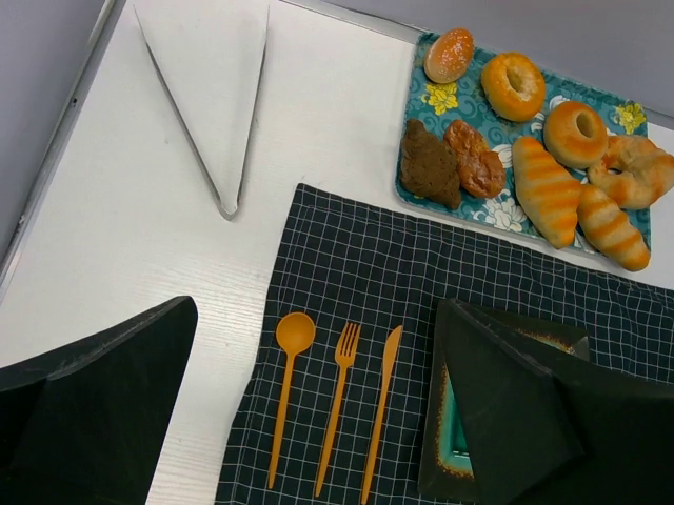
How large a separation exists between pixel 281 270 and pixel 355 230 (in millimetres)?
100

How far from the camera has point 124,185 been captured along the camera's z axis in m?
0.45

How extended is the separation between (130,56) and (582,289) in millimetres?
638

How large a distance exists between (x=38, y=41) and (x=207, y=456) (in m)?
0.46

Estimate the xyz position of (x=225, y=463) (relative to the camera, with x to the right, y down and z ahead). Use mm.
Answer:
(-105, 201, 400)

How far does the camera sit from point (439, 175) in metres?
0.48

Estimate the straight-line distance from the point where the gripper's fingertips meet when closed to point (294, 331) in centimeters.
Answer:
29.7

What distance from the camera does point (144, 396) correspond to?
0.11m

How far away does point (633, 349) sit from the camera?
52.2 cm

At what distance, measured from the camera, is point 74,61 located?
0.47 meters

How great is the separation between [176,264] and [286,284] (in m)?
0.12

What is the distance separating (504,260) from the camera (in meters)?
0.52

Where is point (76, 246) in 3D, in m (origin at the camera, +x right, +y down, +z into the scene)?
(-0.268, -0.013, 0.426)

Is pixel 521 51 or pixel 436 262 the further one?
pixel 521 51

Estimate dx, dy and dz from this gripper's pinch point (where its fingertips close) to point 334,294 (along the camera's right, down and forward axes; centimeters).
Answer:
(0.7, 2.3, 31.6)

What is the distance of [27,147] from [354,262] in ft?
1.23

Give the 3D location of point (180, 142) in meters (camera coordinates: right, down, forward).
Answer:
(-0.176, -0.135, 0.475)

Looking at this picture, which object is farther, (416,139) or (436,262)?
(436,262)

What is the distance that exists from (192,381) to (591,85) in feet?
2.29

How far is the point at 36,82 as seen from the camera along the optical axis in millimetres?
433

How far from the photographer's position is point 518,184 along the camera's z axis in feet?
1.74

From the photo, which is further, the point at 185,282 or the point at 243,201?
the point at 243,201

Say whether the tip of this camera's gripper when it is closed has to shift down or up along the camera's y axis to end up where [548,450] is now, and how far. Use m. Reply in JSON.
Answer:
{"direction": "down", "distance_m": 0.019}

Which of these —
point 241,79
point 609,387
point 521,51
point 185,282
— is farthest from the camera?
point 521,51

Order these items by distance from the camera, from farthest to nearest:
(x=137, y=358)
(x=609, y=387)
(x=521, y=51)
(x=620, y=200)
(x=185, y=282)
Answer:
(x=521, y=51)
(x=620, y=200)
(x=185, y=282)
(x=137, y=358)
(x=609, y=387)

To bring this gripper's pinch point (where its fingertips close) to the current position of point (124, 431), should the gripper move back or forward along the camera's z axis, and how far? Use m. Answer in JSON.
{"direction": "back", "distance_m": 0.050}

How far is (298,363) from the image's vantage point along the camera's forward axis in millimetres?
440
